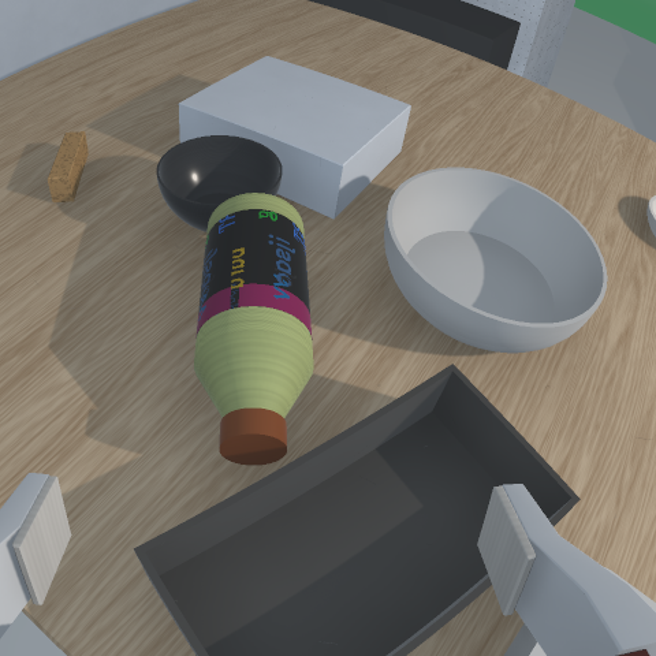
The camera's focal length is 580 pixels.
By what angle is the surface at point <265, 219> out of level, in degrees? 9 deg
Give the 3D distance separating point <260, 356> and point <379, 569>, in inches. 4.4 inches
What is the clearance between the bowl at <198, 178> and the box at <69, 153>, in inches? 2.8 inches
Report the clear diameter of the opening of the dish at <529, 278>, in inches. 5.5 inches
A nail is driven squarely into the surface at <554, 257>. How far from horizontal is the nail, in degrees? 32 deg
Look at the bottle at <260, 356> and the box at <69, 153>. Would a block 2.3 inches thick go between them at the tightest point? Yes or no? yes
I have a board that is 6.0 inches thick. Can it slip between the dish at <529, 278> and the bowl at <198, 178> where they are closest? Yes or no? no
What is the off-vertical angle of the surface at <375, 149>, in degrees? 0 deg
